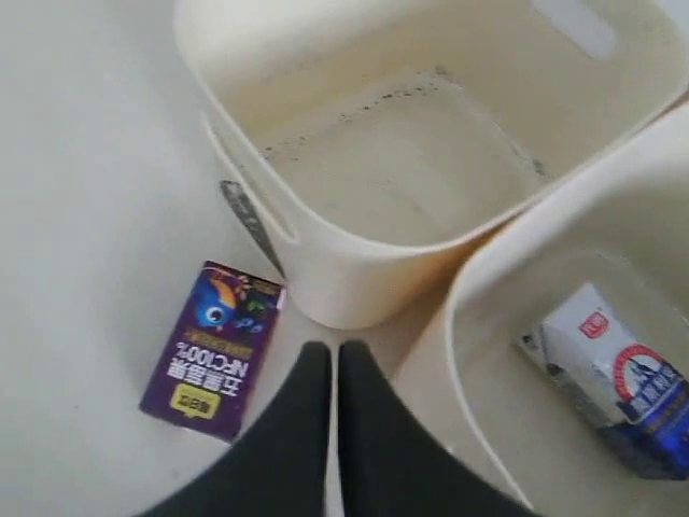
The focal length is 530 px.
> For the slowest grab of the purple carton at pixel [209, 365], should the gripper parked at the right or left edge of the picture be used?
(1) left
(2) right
(2) right
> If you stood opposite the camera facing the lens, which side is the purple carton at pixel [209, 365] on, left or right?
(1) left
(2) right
(2) right
